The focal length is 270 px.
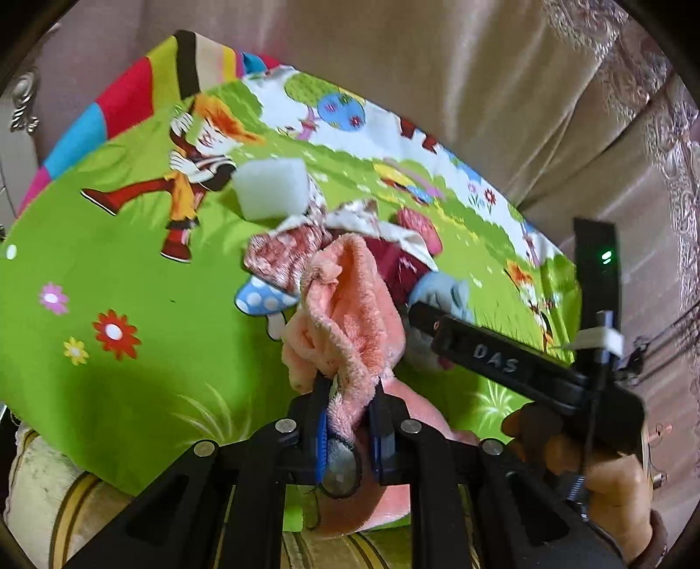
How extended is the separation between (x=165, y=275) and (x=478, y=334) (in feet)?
0.654

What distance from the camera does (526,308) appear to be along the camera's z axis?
1.349 feet

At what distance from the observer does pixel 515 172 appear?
1.628 feet

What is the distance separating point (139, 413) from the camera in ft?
0.366

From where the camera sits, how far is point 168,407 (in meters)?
0.123

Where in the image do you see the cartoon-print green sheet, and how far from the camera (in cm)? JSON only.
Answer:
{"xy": [131, 262], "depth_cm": 14.8}

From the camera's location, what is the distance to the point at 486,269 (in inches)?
15.73

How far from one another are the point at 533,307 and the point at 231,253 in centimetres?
51.7

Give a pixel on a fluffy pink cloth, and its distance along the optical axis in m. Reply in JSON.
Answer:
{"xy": [345, 302], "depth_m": 0.117}

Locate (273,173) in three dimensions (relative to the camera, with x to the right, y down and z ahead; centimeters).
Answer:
(-5.6, -10.1, 19.1)

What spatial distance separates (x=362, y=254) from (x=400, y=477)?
3.60 inches

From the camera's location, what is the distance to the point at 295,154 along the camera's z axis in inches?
12.80

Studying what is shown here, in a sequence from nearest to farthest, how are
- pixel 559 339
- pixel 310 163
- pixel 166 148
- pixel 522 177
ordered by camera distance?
pixel 166 148, pixel 310 163, pixel 559 339, pixel 522 177

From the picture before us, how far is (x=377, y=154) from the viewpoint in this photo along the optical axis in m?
0.457

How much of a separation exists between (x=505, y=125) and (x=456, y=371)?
512 millimetres

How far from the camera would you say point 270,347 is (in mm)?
175

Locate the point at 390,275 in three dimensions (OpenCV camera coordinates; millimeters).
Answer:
(33, -20, 198)

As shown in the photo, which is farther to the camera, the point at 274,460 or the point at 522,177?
the point at 522,177

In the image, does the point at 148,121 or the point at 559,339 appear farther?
the point at 559,339
